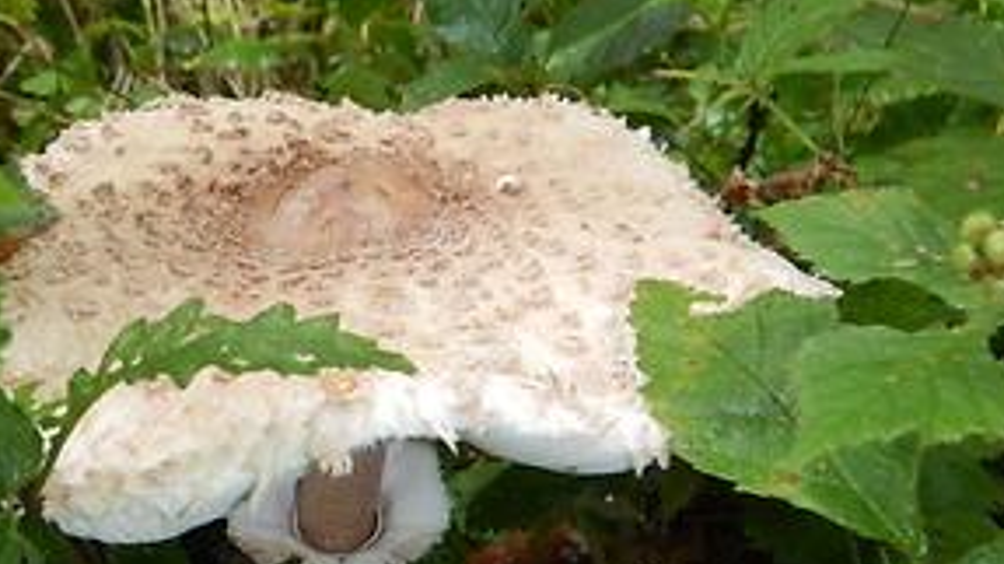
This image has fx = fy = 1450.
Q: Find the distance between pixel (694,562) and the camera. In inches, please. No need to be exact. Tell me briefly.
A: Somewhere near 18 in.
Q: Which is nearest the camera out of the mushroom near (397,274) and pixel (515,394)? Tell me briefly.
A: Should be pixel (515,394).
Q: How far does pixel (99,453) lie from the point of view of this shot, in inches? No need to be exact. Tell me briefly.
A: That's 11 in.
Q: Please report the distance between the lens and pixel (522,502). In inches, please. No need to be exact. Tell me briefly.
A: It's roughly 15 in from the lens.
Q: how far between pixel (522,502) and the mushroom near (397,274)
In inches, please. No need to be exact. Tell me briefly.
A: Approximately 4 in.
